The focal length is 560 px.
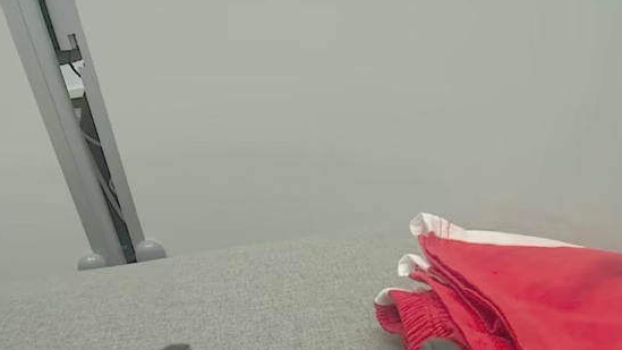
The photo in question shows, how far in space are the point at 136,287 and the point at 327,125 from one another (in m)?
0.401

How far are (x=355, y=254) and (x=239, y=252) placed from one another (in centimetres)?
9.4

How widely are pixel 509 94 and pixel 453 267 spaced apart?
0.556 meters

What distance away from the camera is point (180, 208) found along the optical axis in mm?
747

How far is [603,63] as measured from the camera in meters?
0.760

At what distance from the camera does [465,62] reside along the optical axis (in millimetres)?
737

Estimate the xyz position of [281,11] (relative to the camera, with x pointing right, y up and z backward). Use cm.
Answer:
(-3.4, 17.8, -68.8)

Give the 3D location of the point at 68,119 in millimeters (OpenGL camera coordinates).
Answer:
(-286, 64, -687)

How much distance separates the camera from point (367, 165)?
76.1 centimetres

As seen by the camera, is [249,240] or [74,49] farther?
[249,240]

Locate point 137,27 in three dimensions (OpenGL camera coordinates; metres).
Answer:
(-0.193, 0.159, -0.671)

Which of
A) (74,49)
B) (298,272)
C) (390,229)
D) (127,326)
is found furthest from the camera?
(74,49)

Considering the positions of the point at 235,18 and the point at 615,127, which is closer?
the point at 235,18

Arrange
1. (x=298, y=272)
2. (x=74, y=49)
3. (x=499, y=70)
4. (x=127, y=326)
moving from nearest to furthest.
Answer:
(x=127, y=326) → (x=298, y=272) → (x=74, y=49) → (x=499, y=70)

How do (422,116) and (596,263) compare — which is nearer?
(596,263)

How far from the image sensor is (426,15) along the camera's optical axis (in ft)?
2.334

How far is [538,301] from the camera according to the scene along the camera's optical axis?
271 mm

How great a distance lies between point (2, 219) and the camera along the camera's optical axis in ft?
2.295

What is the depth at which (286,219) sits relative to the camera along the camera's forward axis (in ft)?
2.532

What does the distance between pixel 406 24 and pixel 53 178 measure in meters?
0.459

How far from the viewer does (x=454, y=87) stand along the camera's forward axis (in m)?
0.744

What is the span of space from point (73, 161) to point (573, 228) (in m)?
0.698

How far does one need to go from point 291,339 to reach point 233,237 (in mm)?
475
